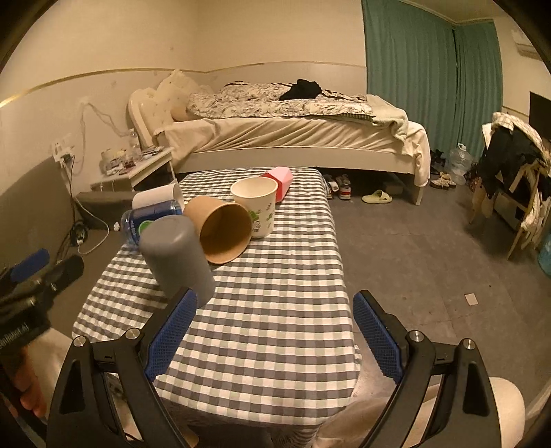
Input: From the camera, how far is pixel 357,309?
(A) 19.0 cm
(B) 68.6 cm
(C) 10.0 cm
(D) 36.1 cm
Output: C
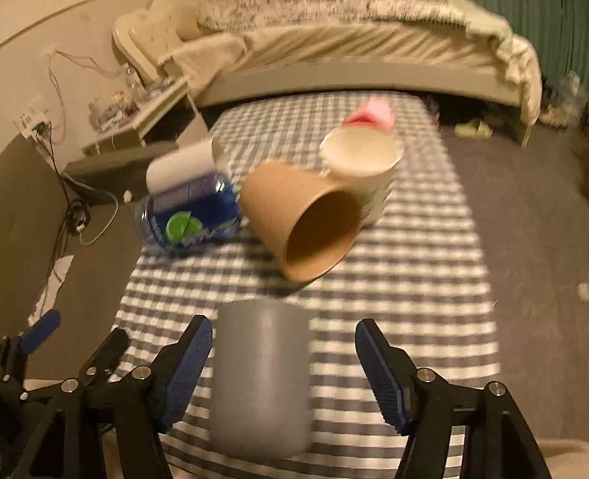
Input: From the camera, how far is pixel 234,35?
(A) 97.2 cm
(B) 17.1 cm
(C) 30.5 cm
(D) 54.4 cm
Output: A
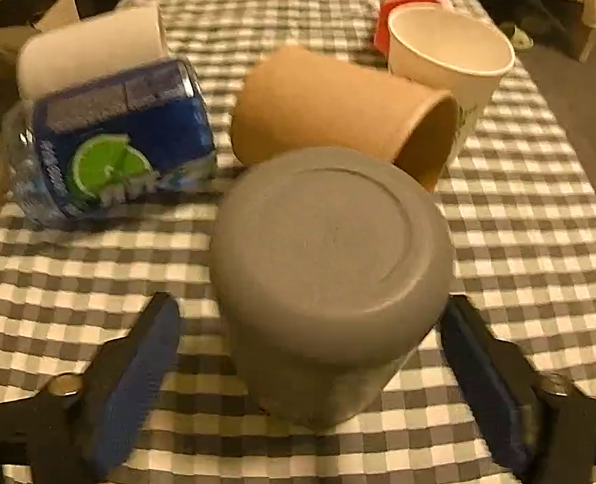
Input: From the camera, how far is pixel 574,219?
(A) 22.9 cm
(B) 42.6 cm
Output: A
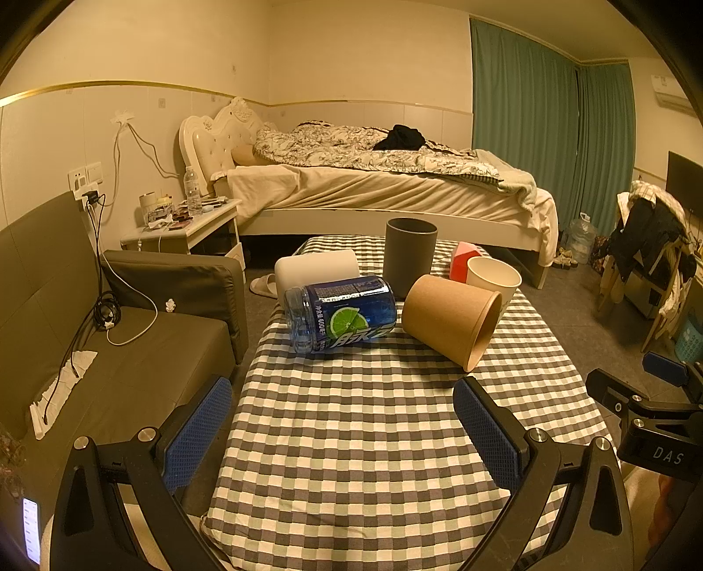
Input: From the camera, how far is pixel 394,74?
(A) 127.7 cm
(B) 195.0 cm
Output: B
